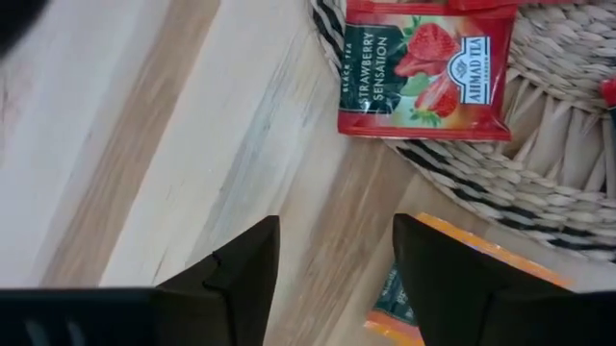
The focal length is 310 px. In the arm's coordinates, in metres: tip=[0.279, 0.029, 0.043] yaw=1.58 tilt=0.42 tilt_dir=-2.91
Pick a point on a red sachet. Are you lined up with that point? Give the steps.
Red sachet: at (422, 70)
Spot straight below the gripper: (340, 220)
Error right in the image: about 0.038 m
Error up in the image: about 0.069 m
Image right, in the arm's axes = (cos(yaw), sin(yaw)) = (cos(1.58), sin(1.58)) = (-0.009, 1.000)
Image up, in the arm's axes = (-sin(yaw), cos(yaw)) = (-1.000, -0.009)
Move = error right * image right + error up * image up = 0.038 * (-0.009, 1.000) + 0.069 * (-1.000, -0.009) = (-0.069, 0.037) m
Target = tip + move = (0.279, 0.029) + (-0.069, 0.037) = (0.210, 0.066) m
Distance to move = sqrt((-0.069)^2 + 0.037^2) = 0.078 m
Lined up (within 0.02 m)? 0.078 >= 0.02, so no
